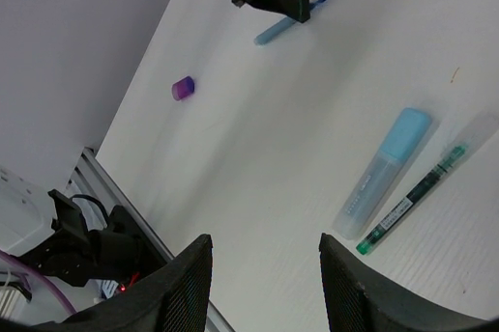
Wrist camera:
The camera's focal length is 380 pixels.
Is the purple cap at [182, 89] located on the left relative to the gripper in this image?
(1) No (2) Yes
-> (2)
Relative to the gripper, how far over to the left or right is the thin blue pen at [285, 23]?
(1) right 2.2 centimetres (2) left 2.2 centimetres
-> (1)
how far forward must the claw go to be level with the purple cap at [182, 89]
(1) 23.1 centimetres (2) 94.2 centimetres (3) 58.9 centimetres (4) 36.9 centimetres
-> (4)
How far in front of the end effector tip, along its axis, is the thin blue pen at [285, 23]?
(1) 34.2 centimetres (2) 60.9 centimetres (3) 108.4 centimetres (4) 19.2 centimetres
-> (1)
